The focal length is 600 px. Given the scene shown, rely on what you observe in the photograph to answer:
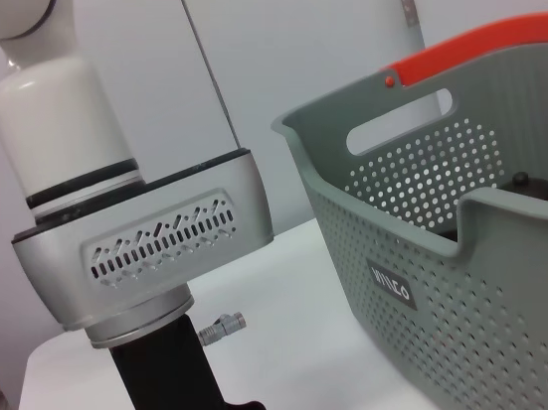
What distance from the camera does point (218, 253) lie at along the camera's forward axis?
290mm

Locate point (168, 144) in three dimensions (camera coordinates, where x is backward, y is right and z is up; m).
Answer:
(-0.741, -0.129, 0.074)

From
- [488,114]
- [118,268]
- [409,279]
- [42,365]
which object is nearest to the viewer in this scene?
[118,268]

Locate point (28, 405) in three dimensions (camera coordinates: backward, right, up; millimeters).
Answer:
(-601, -242, -198)

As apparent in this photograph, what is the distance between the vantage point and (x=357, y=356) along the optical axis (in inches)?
19.21

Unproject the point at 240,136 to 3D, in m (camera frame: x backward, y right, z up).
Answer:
(-0.764, -0.043, 0.087)

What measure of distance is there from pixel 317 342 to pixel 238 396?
82 mm

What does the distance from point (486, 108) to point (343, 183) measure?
0.154m

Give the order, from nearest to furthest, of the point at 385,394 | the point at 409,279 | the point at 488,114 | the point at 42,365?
the point at 409,279 → the point at 385,394 → the point at 488,114 → the point at 42,365

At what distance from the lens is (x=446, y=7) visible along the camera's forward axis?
0.722 meters

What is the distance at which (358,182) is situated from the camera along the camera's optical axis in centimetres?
54.7

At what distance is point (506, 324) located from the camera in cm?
27.4

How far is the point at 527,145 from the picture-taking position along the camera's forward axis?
571 millimetres

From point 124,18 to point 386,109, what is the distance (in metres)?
0.336

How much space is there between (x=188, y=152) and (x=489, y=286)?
531mm

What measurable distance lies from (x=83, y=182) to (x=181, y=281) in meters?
0.065

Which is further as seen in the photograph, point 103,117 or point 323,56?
point 323,56

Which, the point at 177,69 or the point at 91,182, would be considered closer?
the point at 91,182

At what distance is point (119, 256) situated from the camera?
0.900ft

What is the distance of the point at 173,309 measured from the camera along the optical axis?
292 millimetres

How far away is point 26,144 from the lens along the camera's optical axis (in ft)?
0.929
